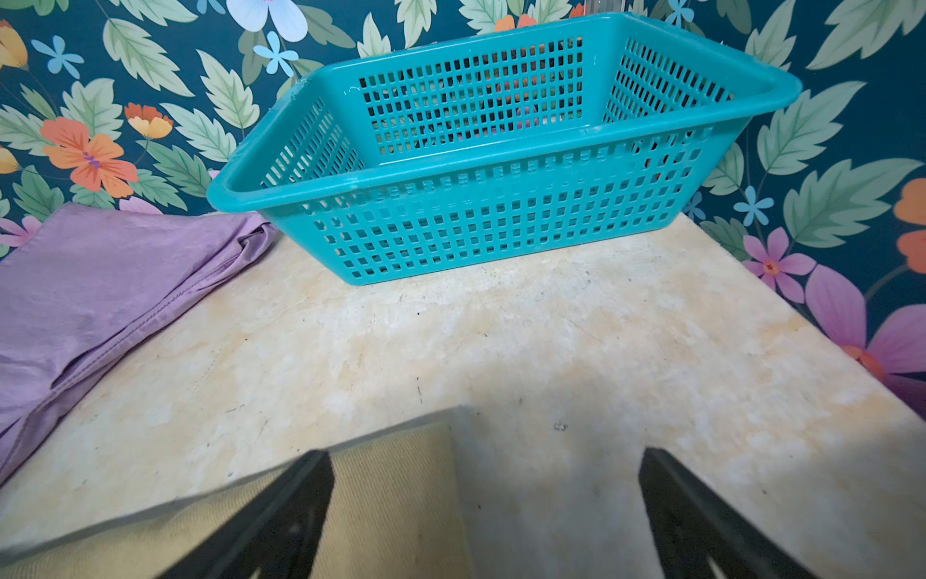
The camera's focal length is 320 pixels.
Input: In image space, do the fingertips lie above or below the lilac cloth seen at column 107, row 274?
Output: Below
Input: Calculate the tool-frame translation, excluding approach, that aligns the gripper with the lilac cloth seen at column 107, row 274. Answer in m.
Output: 0.358 m left, 0.045 m down
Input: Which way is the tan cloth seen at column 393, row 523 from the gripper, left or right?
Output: Left
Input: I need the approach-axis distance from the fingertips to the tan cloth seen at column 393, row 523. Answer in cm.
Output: 2.2 cm
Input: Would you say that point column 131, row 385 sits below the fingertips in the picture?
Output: No
